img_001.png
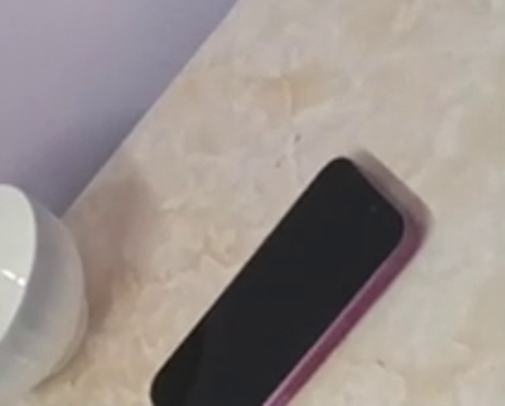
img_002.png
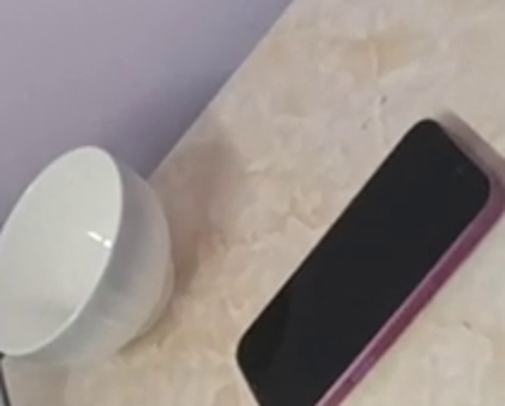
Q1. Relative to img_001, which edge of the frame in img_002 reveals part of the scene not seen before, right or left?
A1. left

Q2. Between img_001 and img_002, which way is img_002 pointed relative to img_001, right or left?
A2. left

